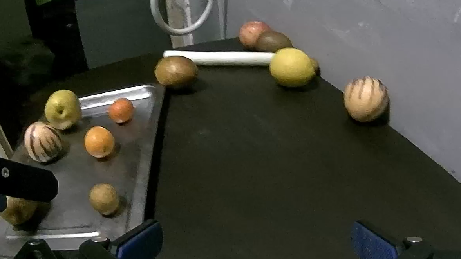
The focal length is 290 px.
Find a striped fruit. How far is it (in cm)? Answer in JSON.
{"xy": [366, 99], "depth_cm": 30.5}
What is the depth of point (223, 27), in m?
0.825
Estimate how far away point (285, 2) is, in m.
0.473
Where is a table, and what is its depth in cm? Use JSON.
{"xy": [293, 176], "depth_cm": 26.7}
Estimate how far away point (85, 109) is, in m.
0.390
